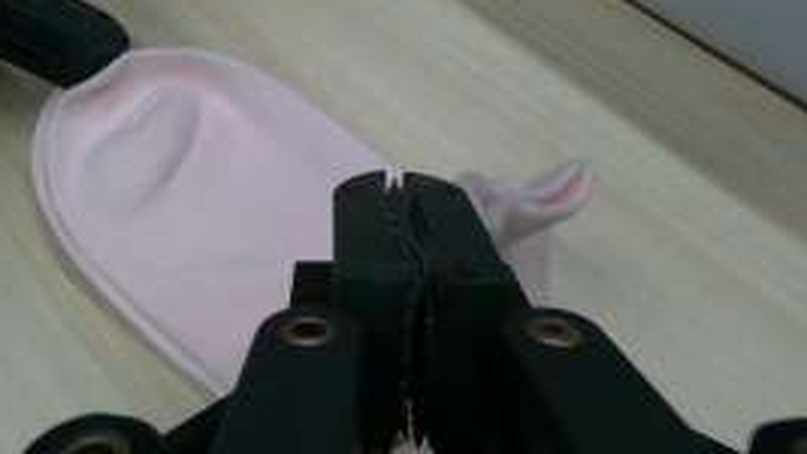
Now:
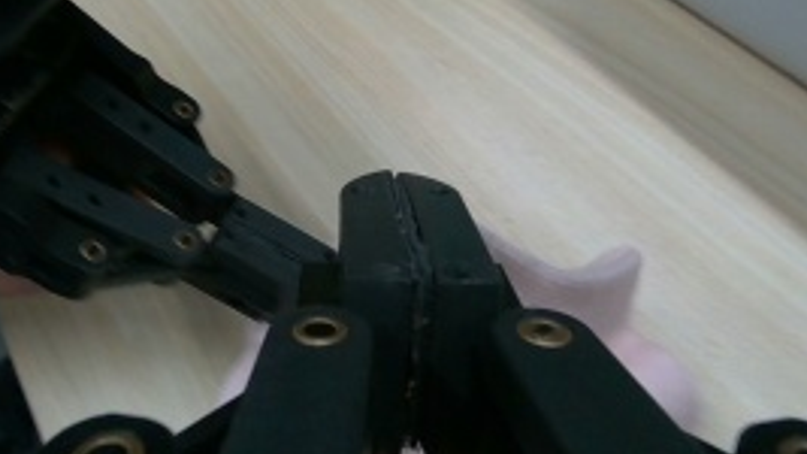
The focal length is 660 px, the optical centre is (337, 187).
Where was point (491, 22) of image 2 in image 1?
out of view
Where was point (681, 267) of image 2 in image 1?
[405, 62]
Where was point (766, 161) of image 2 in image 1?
out of view
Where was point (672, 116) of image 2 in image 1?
out of view
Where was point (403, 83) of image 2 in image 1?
out of view
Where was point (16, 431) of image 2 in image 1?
out of view
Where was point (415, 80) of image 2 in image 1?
out of view
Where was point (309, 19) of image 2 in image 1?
out of view
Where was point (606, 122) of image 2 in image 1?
out of view
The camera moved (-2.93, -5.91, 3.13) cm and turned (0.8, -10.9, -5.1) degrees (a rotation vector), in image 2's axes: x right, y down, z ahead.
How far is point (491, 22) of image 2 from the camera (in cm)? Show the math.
Match in image 1: out of view, so can't triangulate
Estimated depth ≈ 24.9 cm
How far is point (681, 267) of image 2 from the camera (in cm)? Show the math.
Match in image 1: (405, 62)
Lens distortion: small
Corrected for the turn = (405, 62) rotated by (-0.8, 10.9, 5.1) degrees = (547, 79)
Parallax in y = 79 − 267 = -188 px
Pixels from centre = 79 − 187 = -108 px
Depth = (focal length × move down − pixels from centre × move ahead) ÷ parallax = (660 × (-5.91) − (-108) × 3.13) ÷ (-188) = (-3900.6 − (-338.04)) ÷ (-188) = -3562.56 ÷ (-188) = 18.9 cm
